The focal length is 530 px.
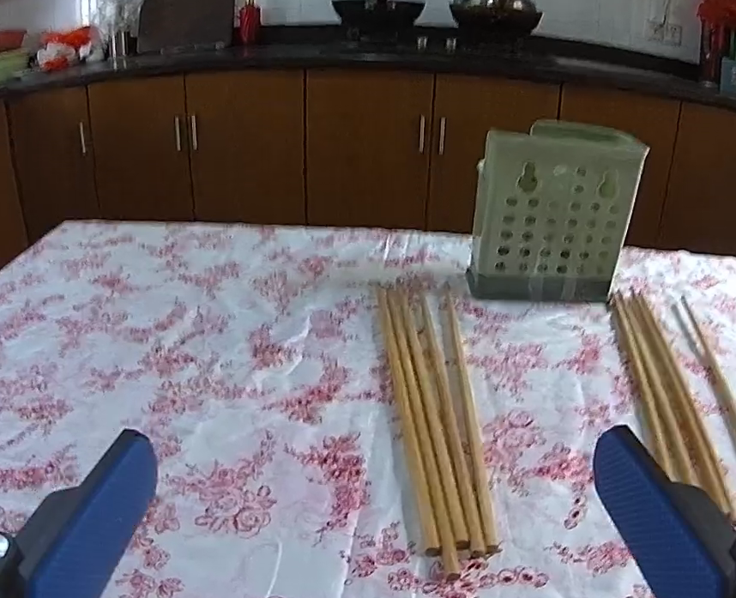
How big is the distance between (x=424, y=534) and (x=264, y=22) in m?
2.06

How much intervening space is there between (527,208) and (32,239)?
198.8cm

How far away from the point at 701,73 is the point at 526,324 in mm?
2015

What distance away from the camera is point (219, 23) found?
179.4 cm

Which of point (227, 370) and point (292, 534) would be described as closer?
point (292, 534)

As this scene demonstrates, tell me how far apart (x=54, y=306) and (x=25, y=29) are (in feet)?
7.83

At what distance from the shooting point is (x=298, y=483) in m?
0.26

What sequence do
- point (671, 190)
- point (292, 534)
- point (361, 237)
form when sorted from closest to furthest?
point (292, 534), point (361, 237), point (671, 190)

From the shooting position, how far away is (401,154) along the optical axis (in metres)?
1.52

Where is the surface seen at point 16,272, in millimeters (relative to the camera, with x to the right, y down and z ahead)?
(-362, -26, 456)

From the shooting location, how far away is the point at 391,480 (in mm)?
264

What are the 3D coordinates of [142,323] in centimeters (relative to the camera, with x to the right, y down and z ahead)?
(-17.7, 2.0, 38.8)

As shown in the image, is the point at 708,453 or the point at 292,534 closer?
the point at 292,534

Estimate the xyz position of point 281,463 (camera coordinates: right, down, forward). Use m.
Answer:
(-0.047, 0.089, 0.273)

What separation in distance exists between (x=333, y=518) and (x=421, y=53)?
4.810 feet

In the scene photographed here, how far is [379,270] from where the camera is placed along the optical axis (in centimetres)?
48.1

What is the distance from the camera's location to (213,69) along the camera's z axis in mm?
1427

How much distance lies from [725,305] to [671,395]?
193 mm

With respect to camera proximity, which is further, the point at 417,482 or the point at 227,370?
the point at 227,370

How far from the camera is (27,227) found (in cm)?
172.9

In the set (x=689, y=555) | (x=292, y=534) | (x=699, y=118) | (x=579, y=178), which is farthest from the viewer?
(x=699, y=118)

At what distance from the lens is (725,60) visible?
1.51 metres

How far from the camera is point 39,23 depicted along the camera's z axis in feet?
6.11
